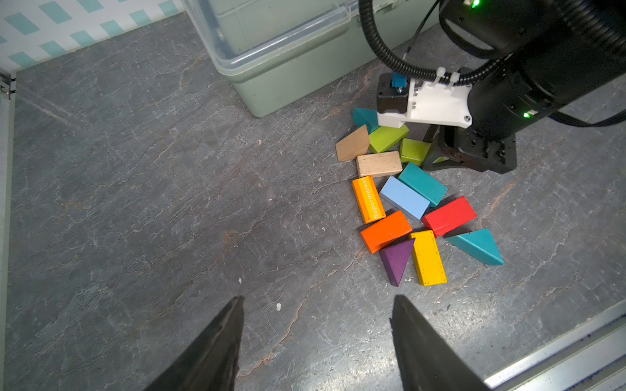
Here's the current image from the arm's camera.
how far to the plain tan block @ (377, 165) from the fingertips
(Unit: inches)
~9.6in
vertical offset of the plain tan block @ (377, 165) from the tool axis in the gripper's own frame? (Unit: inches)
0.9in down
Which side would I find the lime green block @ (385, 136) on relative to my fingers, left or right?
right
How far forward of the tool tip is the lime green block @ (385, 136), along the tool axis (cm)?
~25.8cm
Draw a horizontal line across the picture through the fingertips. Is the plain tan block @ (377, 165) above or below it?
above
